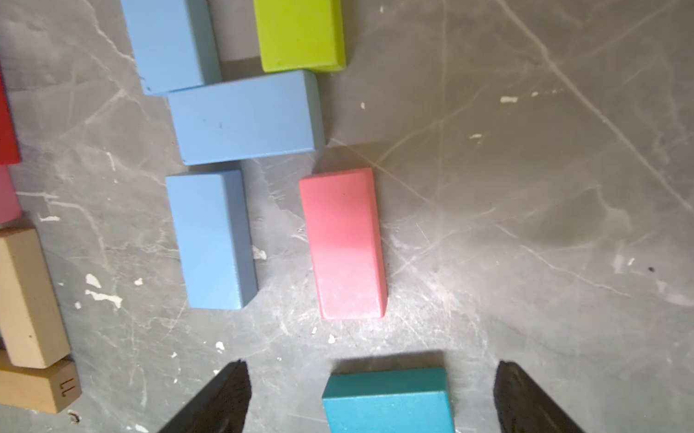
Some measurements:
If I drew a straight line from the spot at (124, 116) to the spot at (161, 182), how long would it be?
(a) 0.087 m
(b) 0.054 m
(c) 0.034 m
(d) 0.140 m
c
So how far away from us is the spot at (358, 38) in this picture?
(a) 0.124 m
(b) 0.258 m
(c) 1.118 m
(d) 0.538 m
a
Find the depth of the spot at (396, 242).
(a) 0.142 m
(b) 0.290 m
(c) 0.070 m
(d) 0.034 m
a
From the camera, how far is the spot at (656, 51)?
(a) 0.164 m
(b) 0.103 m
b
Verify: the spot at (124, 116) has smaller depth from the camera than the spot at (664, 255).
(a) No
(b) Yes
a
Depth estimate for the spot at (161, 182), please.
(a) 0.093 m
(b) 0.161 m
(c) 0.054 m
b
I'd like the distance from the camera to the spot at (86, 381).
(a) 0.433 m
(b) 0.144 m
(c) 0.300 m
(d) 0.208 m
d
